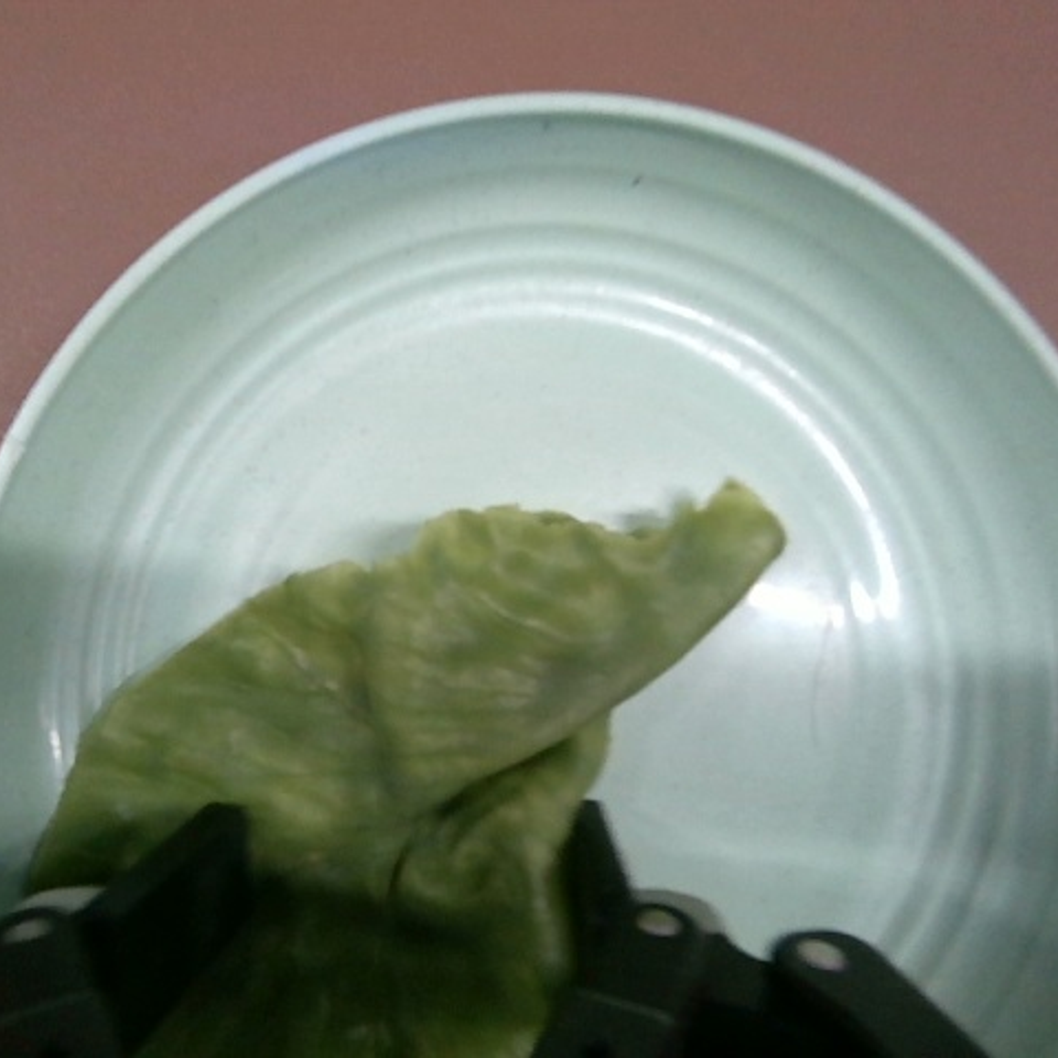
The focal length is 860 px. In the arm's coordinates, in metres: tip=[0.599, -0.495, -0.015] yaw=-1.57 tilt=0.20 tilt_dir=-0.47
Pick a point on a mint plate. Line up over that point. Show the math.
Mint plate: at (887, 331)
Spot straight below the gripper: (398, 861)
Error right in the image ~ 0.097 m
Error up in the image ~ 0.100 m
Image right, in the arm's axes = (cos(yaw), sin(yaw)) = (cos(-1.57), sin(-1.57)) = (0.001, -1.000)
Image up, in the arm's axes = (-sin(yaw), cos(yaw)) = (1.000, 0.001)
Move = error right * image right + error up * image up = 0.097 * (0.001, -1.000) + 0.100 * (1.000, 0.001) = (0.100, -0.097) m
Goal = tip + move = (0.599, -0.495) + (0.100, -0.097) = (0.699, -0.592) m
Length of the move = sqrt(0.100**2 + (-0.097)**2) = 0.139 m
Lined up before the move (within 0.02 m)? 0.139 >= 0.02, so no
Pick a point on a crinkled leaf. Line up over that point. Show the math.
Crinkled leaf: at (426, 706)
Spot straight below the gripper: (398, 861)
Error right in the image ~ 0.005 m
Error up in the image ~ 0.032 m
Image right, in the arm's axes = (cos(yaw), sin(yaw)) = (cos(-1.57), sin(-1.57)) = (0.001, -1.000)
Image up, in the arm's axes = (-sin(yaw), cos(yaw)) = (1.000, 0.001)
Move = error right * image right + error up * image up = 0.005 * (0.001, -1.000) + 0.032 * (1.000, 0.001) = (0.032, -0.005) m
Goal = tip + move = (0.599, -0.495) + (0.032, -0.005) = (0.631, -0.500) m
Length of the move = sqrt(0.032**2 + (-0.005)**2) = 0.032 m
Lined up before the move (within 0.02 m)? 0.032 >= 0.02, so no
